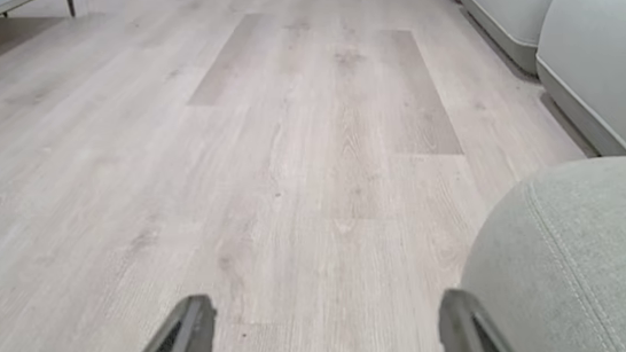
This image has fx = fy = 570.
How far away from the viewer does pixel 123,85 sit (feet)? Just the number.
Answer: 6.2
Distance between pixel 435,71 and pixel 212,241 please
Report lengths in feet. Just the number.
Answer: 4.0
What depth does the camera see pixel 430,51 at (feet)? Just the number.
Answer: 7.3
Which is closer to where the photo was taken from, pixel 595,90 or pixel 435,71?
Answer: pixel 595,90
